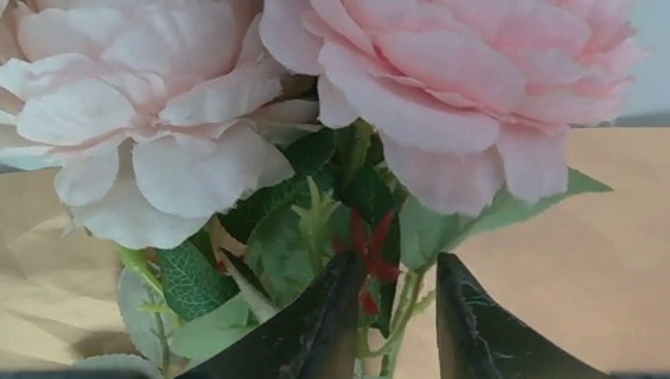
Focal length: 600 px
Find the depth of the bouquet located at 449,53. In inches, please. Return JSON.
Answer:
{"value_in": 3.8}
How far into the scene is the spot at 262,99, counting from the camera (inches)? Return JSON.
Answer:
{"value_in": 5.3}
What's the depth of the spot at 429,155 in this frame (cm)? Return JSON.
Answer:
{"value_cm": 10.1}
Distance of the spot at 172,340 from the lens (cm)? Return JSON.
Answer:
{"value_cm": 16.6}
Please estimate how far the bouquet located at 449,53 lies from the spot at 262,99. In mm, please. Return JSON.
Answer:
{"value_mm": 51}
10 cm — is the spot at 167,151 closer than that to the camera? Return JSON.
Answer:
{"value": false}
